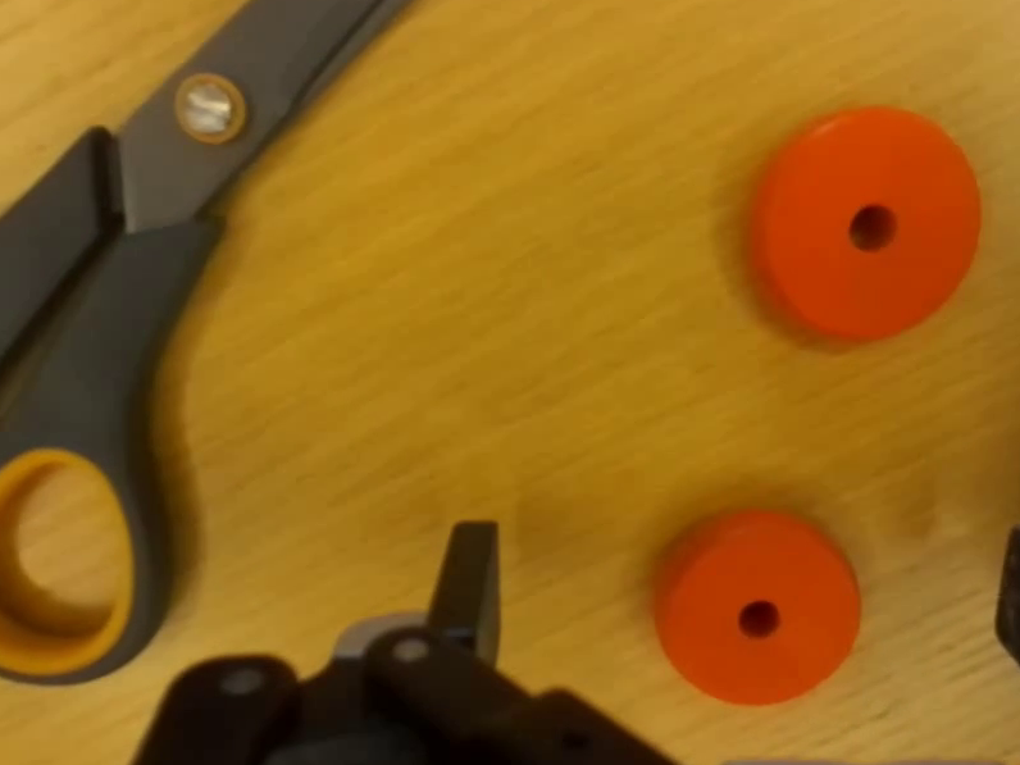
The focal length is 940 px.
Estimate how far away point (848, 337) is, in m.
0.157
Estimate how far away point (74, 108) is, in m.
0.149
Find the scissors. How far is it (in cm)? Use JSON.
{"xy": [57, 291], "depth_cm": 14.7}
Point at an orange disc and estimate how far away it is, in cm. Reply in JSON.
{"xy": [865, 227], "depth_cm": 15.5}
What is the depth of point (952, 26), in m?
0.151
